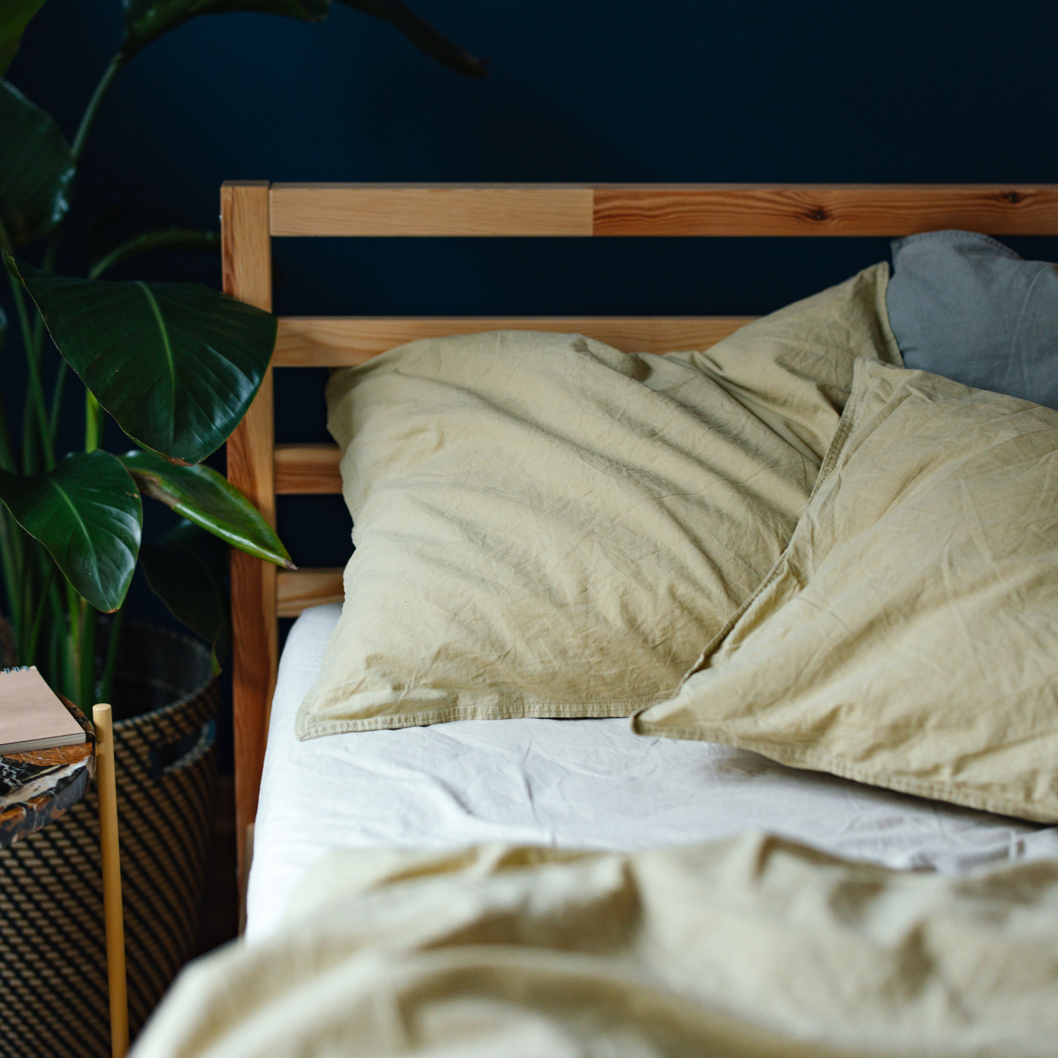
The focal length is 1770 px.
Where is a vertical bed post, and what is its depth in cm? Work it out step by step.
Pixel: (261, 489)
Edges: (241, 927), (247, 182)
Apparent span = sqrt((247 - 241)**2 + (927 - 182)**2) = 745 px
Actual span ~ 72.4 cm
Distance = focal length * actual span / apparent span = 1770 * 72.4 / 745 = 172.0 cm
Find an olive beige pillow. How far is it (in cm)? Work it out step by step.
Pixel: (568, 511)
Edges: (298, 721), (887, 334)
Apparent span = sqrt((887 - 298)**2 + (721 - 334)**2) = 705 px
Actual span ~ 56.5 cm
Distance = focal length * actual span / apparent span = 1770 * 56.5 / 705 = 141.9 cm
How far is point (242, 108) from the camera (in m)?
1.860
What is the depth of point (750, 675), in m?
1.205
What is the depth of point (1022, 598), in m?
1.188
